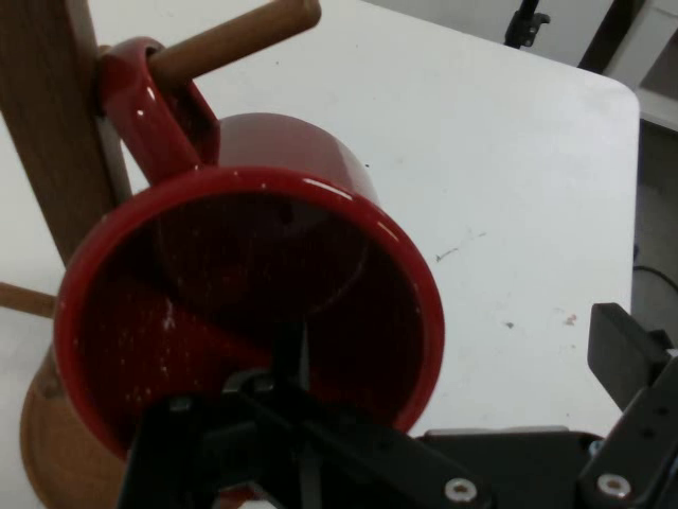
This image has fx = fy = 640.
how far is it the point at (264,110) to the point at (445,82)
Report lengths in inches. 6.7
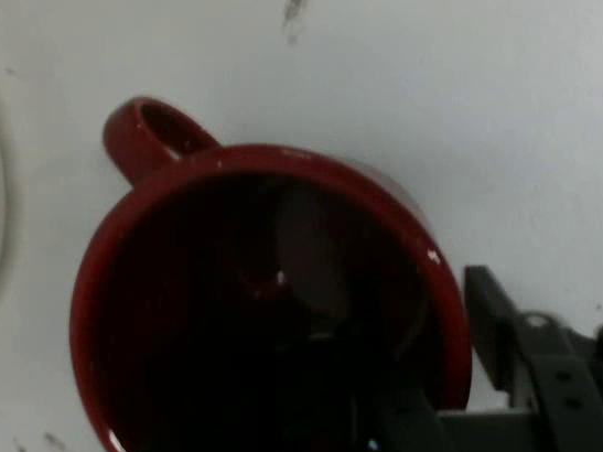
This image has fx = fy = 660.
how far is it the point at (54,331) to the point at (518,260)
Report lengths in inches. 7.1
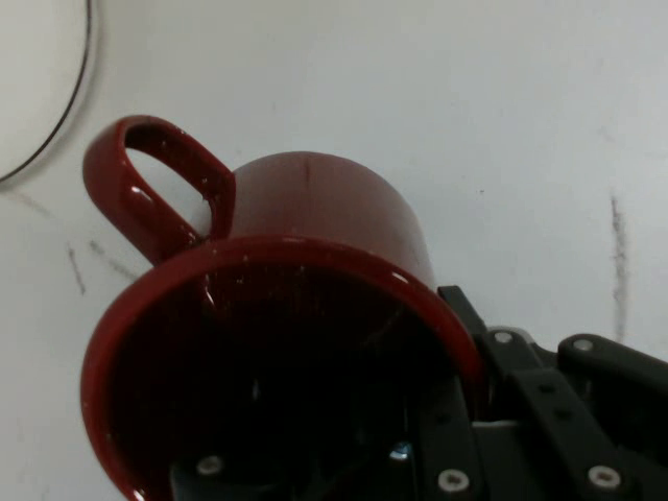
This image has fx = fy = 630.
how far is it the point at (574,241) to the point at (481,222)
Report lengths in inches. 1.8
